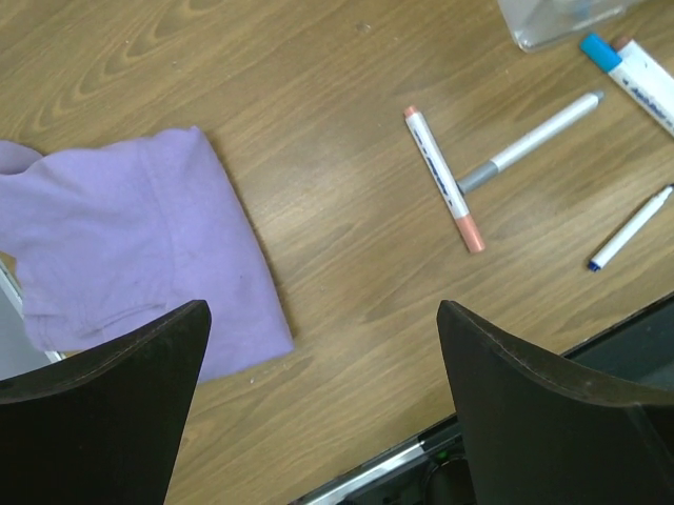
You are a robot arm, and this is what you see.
The point at <13, 233> — depth in cm? Answer in JSON.
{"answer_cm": 31.1}
What distance separates the point at <293, 214> from the point at <370, 25> in cm? Answer in JSON.
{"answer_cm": 15.7}
I want to know how far the point at <196, 37> is from the camera. (Unit: cm) Answer in JSON.
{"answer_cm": 32.4}
what is distance of the point at <286, 192> to the camera
(Unit: cm) Answer in JSON.
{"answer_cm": 33.2}
From where this photo was taken, how far away is the point at <325, 295> in cm? Answer in JSON.
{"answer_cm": 33.9}
Please report the distance between the lens and the point at <293, 214>. (Unit: cm) Answer in JSON.
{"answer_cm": 33.3}
